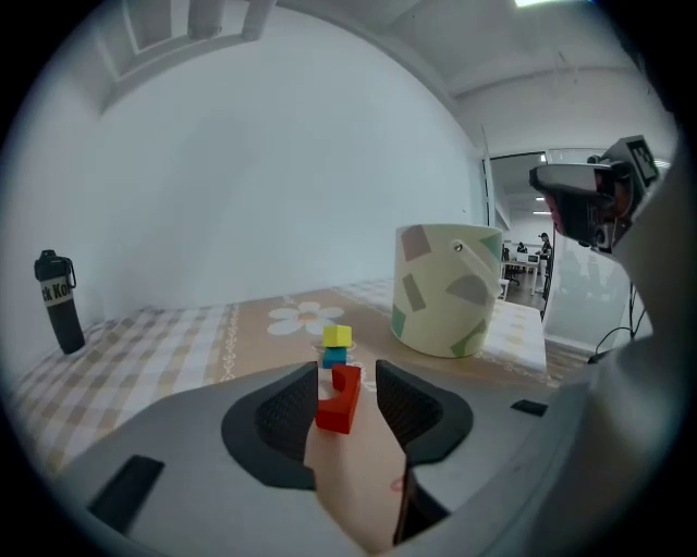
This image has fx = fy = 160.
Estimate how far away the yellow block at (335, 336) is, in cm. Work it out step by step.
Physical size ≈ 3.9 cm
Opposite edges: (323, 336), (351, 336)
Size in the image = 351 - 323 = 28 px
Depth = focal length × physical size / size in the image = 160 × 3.9 / 28 = 22.3 cm
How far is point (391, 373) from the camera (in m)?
0.09
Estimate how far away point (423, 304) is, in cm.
21.5
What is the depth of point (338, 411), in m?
0.12
